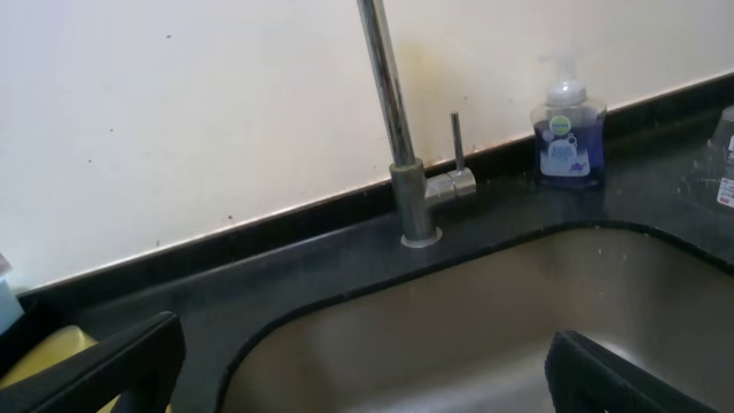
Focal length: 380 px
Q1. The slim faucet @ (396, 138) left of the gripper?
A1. no

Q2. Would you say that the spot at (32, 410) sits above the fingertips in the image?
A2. no

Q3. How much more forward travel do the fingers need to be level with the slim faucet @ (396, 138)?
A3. 30.1 cm

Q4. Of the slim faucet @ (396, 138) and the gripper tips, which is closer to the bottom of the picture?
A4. the gripper tips

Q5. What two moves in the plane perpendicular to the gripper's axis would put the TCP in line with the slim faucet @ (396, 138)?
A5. right by 2.6 cm, down by 4.4 cm

